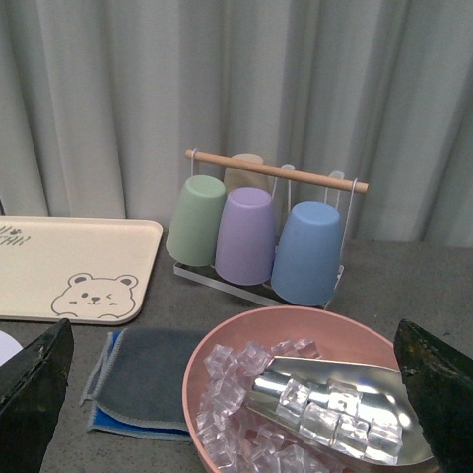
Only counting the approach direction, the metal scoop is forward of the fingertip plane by 12 cm.
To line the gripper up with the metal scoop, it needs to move 14 cm to the right.
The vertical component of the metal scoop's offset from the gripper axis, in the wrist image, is 18 cm down.
